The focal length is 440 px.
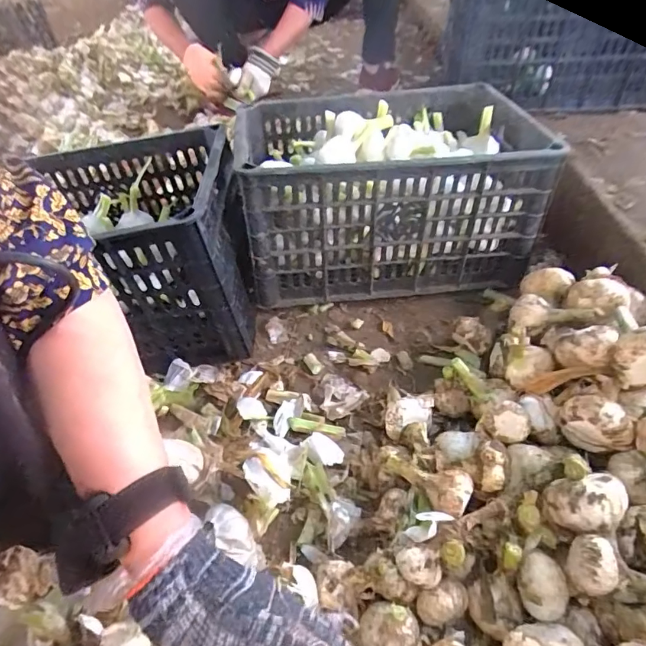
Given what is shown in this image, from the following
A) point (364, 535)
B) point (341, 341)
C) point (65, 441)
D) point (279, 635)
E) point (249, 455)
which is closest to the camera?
point (279, 635)

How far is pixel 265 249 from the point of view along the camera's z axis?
24.70 inches

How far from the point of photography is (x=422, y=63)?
64.87 inches

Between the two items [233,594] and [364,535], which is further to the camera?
[364,535]

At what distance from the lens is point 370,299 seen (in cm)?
70.5

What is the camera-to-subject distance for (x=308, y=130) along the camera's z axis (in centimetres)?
82.0

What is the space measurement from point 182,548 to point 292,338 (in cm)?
43.8

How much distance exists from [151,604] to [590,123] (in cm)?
109.7

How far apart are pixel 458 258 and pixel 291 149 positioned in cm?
35.1

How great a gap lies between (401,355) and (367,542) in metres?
0.259

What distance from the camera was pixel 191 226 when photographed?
47.3cm

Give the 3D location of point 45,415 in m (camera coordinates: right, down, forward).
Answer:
(-0.163, 0.054, 0.261)

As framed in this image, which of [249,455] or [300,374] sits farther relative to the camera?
[300,374]

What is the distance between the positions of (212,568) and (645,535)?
34.9 centimetres

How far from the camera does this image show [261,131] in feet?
2.575

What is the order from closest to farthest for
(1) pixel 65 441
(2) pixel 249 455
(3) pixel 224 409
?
(1) pixel 65 441 → (2) pixel 249 455 → (3) pixel 224 409

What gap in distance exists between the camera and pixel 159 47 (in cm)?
174.2

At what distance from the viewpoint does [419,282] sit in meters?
0.711

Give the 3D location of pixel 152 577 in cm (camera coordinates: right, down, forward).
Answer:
(-8.7, 13.0, 22.7)

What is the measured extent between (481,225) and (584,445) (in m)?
0.351

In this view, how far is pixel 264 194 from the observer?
1.890 feet

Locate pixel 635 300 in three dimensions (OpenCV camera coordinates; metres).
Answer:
(0.376, -0.027, 0.534)

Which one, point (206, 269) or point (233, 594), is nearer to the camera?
point (233, 594)
